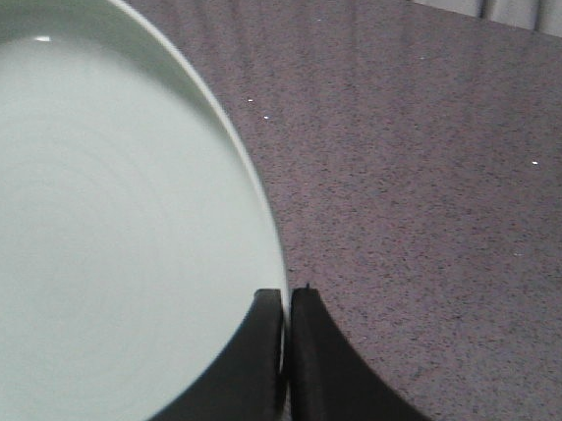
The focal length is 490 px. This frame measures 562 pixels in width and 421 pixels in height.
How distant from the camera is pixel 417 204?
1.698ft

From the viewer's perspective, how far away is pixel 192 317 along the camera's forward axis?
14.8 cm

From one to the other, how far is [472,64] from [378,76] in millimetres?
129

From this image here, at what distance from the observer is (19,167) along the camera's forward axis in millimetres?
158

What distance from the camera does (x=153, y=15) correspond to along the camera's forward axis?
907mm

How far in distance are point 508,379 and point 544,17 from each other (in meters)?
0.55

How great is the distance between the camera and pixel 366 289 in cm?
45.8

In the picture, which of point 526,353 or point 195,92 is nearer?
point 195,92

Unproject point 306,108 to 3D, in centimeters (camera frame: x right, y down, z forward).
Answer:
(3.4, -13.9, 65.6)

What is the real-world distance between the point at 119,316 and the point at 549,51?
2.326 ft

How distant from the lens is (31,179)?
15.7 cm

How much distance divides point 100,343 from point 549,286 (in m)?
0.41

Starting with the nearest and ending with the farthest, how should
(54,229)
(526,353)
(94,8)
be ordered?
1. (94,8)
2. (54,229)
3. (526,353)

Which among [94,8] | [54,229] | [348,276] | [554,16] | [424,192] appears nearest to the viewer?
[94,8]

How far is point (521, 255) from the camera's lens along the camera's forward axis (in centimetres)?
46.0

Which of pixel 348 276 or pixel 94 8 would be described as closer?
pixel 94 8

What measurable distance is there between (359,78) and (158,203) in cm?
59.3

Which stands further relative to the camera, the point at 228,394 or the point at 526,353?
the point at 526,353

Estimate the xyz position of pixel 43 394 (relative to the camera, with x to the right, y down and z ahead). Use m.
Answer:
(-0.082, 0.064, 0.171)

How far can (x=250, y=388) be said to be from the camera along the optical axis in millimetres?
75

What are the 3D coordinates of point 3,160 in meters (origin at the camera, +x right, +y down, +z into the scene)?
(-0.090, -0.016, 0.160)

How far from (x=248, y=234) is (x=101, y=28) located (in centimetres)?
7.1

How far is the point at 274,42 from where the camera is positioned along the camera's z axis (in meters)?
0.78
